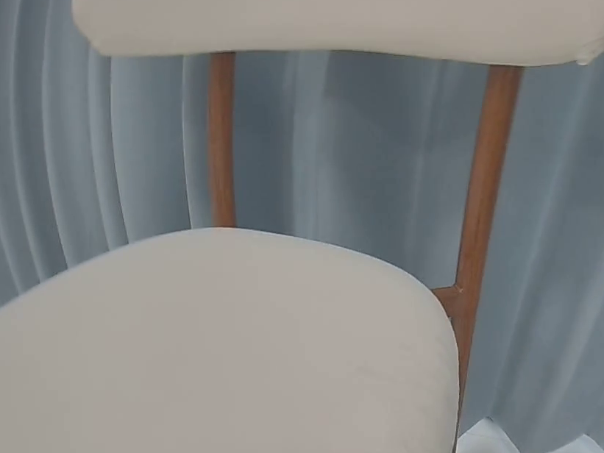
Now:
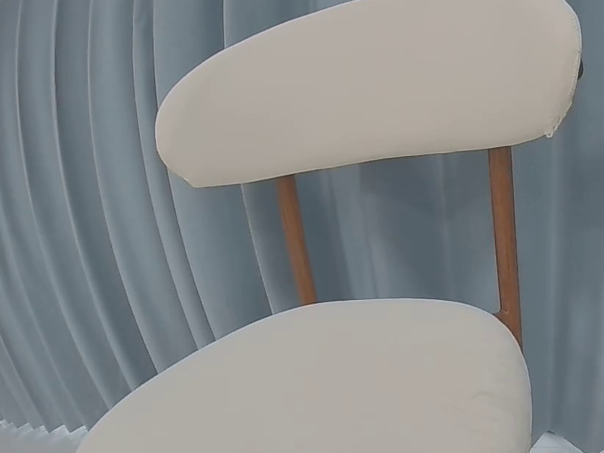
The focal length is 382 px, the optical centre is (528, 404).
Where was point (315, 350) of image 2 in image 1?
[183, 306]
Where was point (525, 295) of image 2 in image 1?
[492, 266]
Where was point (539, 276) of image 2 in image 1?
[518, 247]
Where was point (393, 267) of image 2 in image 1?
[340, 200]
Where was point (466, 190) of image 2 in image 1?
[454, 120]
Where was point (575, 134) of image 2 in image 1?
out of view
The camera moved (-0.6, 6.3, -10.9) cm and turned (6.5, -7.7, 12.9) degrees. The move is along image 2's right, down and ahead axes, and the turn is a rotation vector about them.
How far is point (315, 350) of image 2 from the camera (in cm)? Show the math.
In image 1: (183, 306)
Lens distortion: too large to triangulate
Depth by eye ≈ 35.0 cm
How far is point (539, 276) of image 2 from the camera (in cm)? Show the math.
In image 1: (518, 247)
Lens distortion: too large to triangulate
Depth by eye ≈ 65.5 cm
